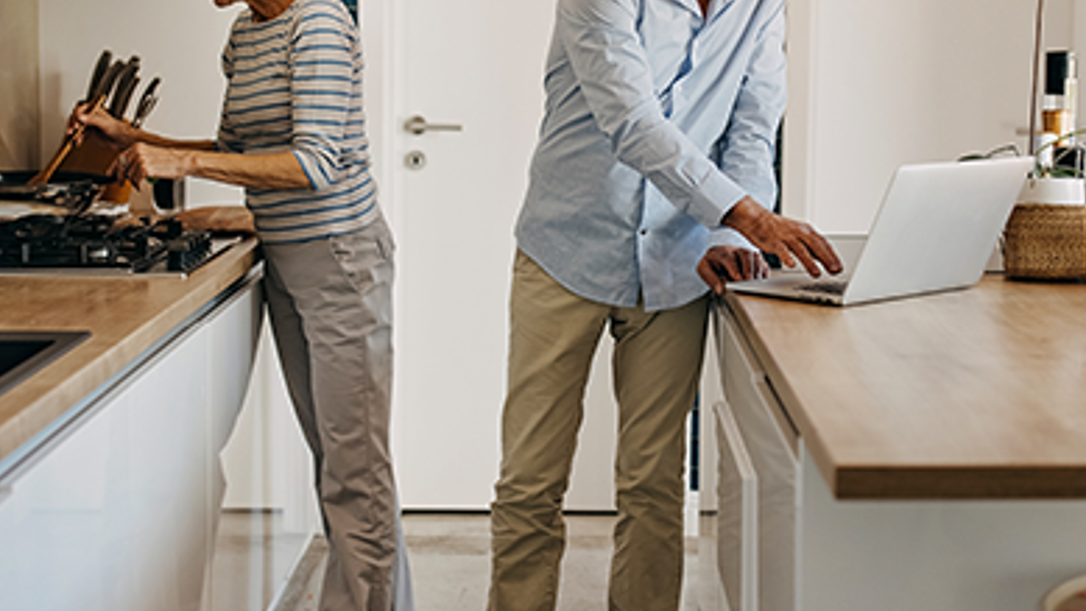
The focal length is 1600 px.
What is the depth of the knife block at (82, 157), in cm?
348.6
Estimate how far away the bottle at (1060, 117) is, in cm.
280.7
